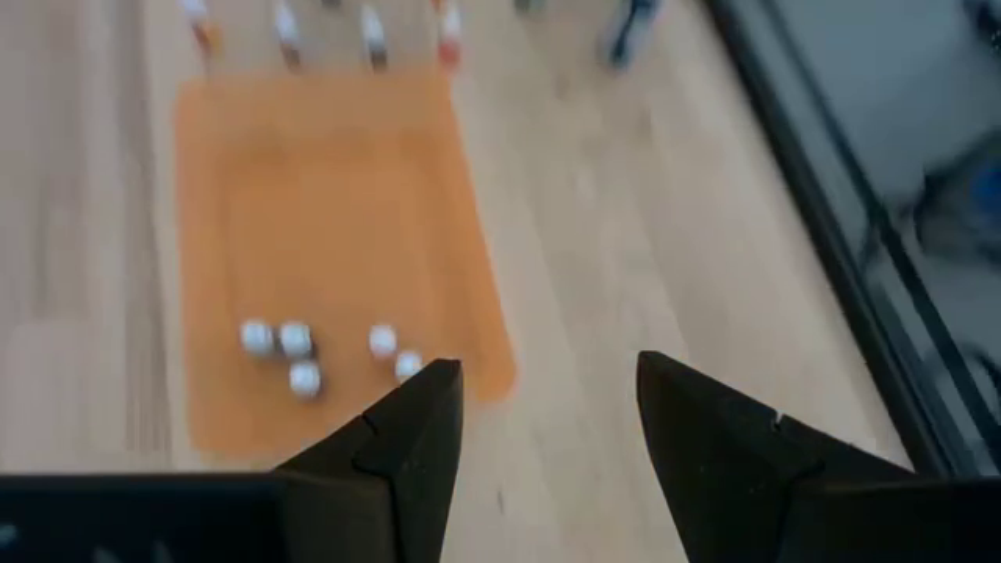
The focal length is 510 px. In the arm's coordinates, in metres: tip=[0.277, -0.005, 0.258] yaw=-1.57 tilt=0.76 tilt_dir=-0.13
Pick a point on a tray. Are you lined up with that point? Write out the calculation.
Tray: at (330, 235)
Spot straight below the gripper: (470, 452)
Gap right in the picture ≈ -0.115 m
Gap up in the picture ≈ 0.161 m
Picture right, in the arm's axes = (cos(yaw), sin(yaw)) = (cos(-1.57), sin(-1.57)) = (0.001, -1.000)
Picture up, in the arm's axes = (-sin(yaw), cos(yaw)) = (1.000, 0.001)
Move = gap right × picture right + gap up × picture up = -0.115 × (0.001, -1.000) + 0.161 × (1.000, 0.001) = (0.161, 0.115) m
Target = tip + move = (0.277, -0.005) + (0.161, 0.115) = (0.438, 0.110) m
Length of the move = √(0.161² + 0.115²) = 0.198 m
Lined up (within 0.02 m)? 0.198 ≥ 0.02, so no
